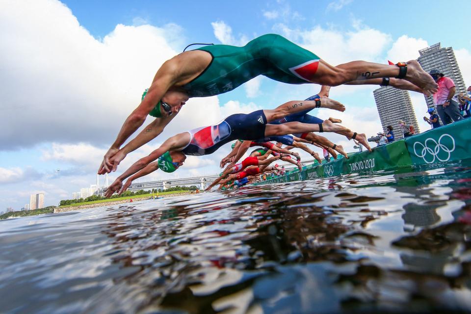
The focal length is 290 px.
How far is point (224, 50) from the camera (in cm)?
162.7
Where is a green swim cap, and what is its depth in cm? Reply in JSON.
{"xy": [155, 109], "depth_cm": 190.4}
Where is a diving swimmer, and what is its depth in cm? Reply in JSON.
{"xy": [240, 70], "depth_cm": 168.8}
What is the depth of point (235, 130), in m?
2.365
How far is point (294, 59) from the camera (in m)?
1.527
